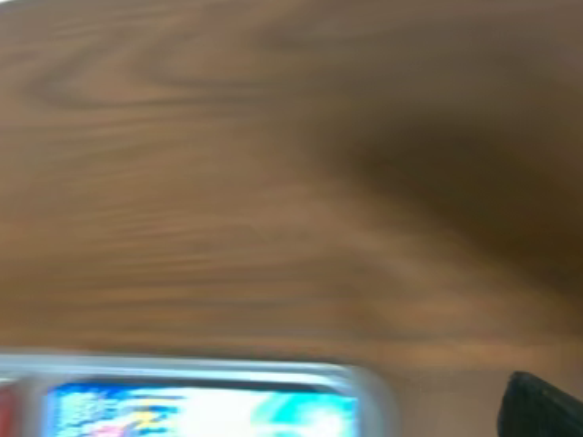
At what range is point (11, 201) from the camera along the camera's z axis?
1.214 feet

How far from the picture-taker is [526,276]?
298 millimetres

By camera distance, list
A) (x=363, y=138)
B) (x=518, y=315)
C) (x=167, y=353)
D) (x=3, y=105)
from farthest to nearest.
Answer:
(x=3, y=105) → (x=363, y=138) → (x=167, y=353) → (x=518, y=315)

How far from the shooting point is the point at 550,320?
28.9cm

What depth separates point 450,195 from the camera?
319 millimetres

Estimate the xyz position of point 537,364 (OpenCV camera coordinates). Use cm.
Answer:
(13.0, 7.8, 28.4)

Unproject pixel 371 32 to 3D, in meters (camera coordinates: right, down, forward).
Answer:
(0.054, -0.128, 0.361)

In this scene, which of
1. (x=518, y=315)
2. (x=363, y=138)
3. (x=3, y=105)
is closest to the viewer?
(x=518, y=315)

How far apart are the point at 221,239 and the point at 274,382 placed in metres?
0.099

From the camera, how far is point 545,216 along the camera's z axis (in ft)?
1.005

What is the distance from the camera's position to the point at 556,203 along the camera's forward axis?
1.009 ft

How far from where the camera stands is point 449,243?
31.0 centimetres

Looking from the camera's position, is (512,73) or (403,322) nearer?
(403,322)

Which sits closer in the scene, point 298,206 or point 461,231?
point 461,231

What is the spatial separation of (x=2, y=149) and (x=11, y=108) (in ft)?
0.119

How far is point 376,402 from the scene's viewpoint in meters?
0.290

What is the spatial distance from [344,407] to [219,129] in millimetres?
200

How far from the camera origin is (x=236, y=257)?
1.079 feet

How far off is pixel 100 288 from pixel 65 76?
17.9 cm

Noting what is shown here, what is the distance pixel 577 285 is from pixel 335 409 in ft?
0.488

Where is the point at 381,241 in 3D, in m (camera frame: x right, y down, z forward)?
(0.053, 0.014, 0.317)

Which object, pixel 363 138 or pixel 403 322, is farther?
pixel 363 138

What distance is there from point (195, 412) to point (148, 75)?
0.247m
